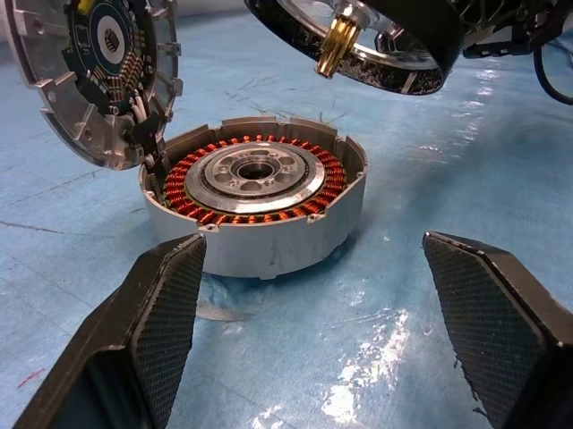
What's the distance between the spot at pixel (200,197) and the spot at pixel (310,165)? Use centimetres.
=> That's roughly 4.9 cm.
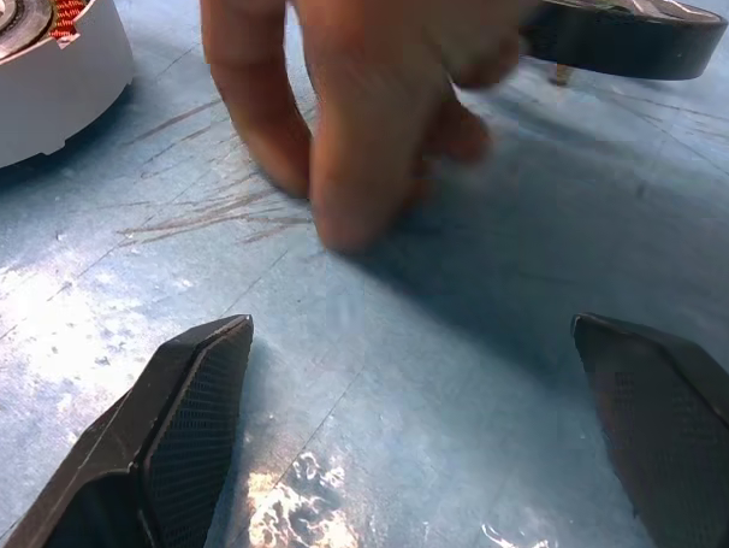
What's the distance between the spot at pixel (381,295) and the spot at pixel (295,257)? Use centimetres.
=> That's roughly 2.6 cm.
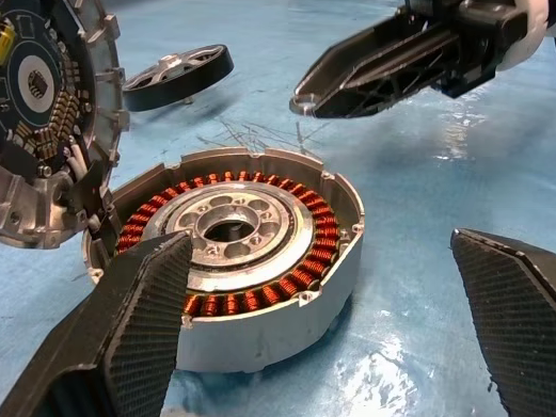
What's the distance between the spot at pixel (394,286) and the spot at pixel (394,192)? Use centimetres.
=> That's roughly 6.3 cm.
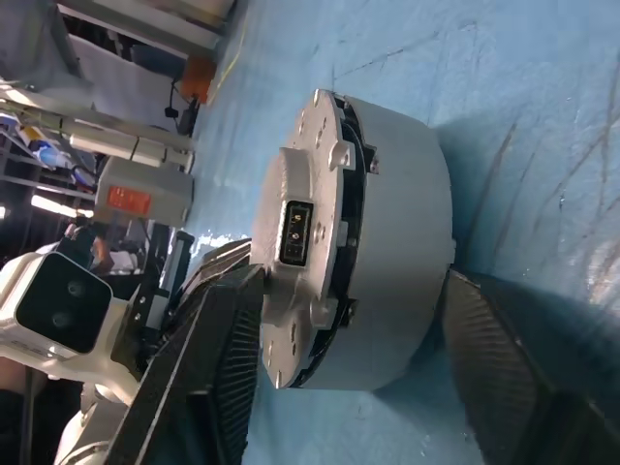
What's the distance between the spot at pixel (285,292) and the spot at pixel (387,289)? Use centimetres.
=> That's roughly 2.9 cm.
